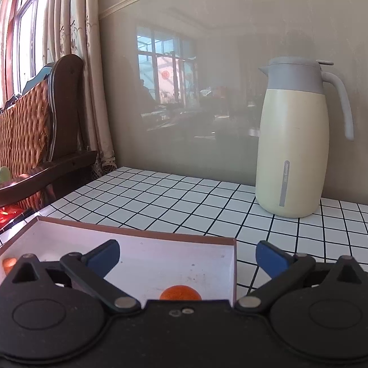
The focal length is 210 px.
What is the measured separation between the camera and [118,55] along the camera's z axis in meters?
0.550

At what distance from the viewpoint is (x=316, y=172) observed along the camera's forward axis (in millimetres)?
297

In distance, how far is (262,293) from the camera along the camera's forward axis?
59 millimetres

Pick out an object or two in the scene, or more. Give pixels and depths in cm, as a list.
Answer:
- cream thermal jug [293,142]: 28.9 cm
- checked tabletop [182,198]: 43.5 cm

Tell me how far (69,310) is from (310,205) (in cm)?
37.5

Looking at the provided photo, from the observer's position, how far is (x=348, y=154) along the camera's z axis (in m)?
0.348

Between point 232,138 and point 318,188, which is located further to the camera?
point 232,138

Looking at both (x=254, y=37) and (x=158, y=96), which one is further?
(x=158, y=96)

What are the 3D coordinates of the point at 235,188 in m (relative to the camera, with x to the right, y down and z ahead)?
(0.114, 0.009, 0.459)

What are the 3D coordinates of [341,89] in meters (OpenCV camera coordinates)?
(0.242, -0.151, 0.235)

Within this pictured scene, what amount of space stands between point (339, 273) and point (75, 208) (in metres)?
0.467

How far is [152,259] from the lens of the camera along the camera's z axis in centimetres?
26.5

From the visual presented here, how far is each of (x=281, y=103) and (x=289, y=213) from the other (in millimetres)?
182

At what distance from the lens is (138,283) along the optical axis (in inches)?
9.11

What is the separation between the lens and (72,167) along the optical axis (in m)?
0.558

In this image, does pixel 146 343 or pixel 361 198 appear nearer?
pixel 146 343

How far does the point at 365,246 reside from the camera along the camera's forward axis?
0.232m

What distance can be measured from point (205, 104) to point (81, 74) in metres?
0.429
